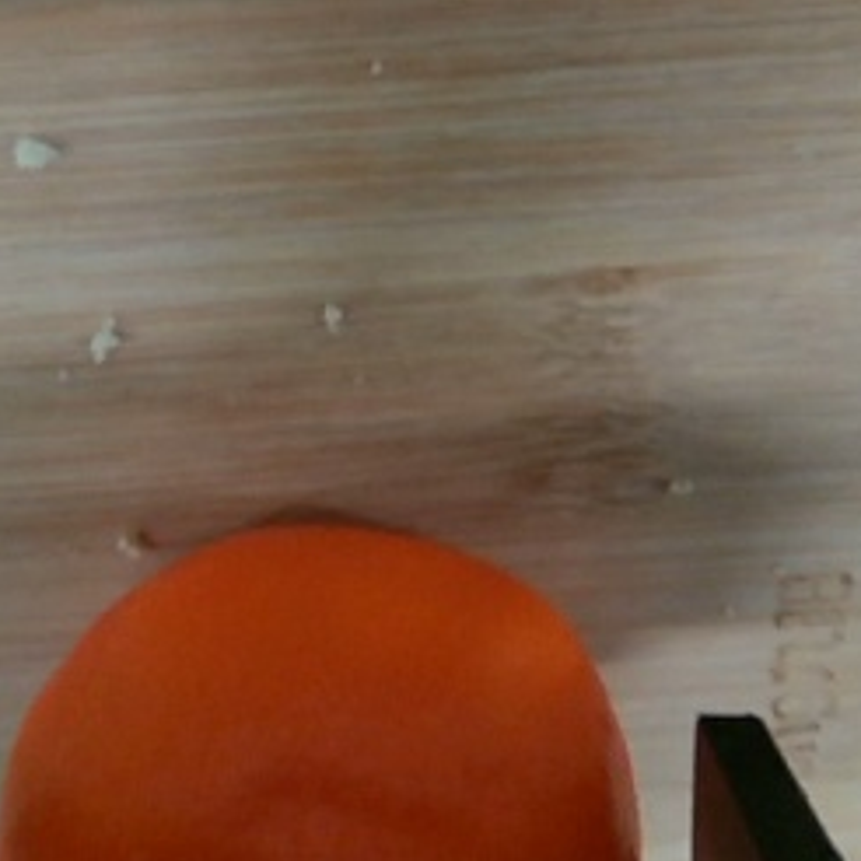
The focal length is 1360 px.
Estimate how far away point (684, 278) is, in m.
0.153
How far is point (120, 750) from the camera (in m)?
0.138
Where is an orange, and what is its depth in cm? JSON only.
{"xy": [323, 813], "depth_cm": 12.9}
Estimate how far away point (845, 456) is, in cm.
16.7
